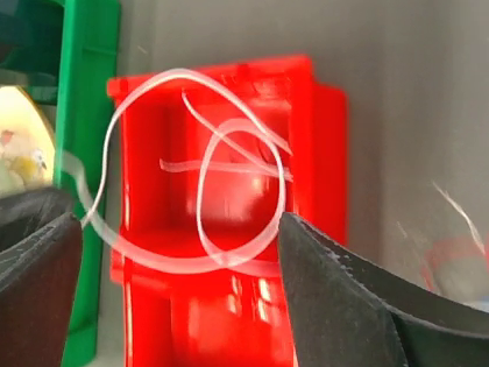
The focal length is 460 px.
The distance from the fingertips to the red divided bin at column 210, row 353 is 24.3 centimetres.
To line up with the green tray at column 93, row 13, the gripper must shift left.
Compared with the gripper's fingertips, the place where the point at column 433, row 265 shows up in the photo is lower.
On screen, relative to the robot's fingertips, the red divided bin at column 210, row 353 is lower.
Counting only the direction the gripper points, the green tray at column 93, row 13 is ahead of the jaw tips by 24.9 centimetres.
